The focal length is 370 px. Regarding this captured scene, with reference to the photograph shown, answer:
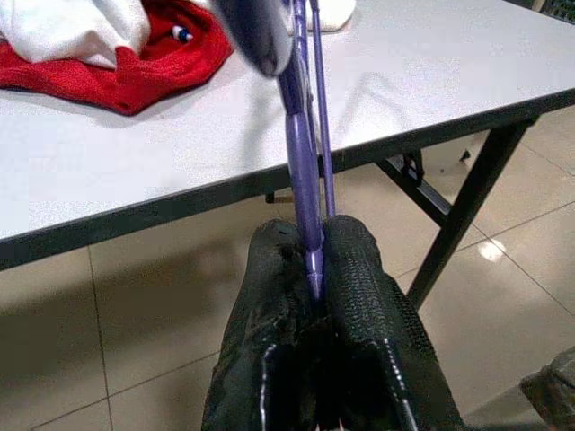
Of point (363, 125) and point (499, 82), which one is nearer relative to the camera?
point (363, 125)

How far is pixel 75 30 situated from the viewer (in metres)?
0.209

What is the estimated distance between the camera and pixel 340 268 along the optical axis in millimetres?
68

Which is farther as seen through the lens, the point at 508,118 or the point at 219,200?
the point at 508,118

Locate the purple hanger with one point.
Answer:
(303, 135)

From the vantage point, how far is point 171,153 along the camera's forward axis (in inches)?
7.20

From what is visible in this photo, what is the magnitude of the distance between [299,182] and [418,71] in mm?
238

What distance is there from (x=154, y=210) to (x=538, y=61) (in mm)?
322

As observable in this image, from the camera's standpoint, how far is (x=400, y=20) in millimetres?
340

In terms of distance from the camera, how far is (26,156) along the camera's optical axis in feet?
0.570

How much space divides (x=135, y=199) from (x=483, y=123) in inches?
8.55

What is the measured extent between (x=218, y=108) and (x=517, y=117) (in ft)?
0.664

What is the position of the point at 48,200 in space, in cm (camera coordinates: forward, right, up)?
(15.6, -10.8, 0.8)

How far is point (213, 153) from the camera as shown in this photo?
0.185 metres

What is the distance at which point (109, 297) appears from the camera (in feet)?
2.932

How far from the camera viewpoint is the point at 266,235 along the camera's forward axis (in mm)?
82

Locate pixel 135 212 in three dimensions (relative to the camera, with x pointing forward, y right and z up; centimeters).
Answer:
(15.8, -7.0, 0.2)

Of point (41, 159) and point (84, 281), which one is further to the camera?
point (84, 281)
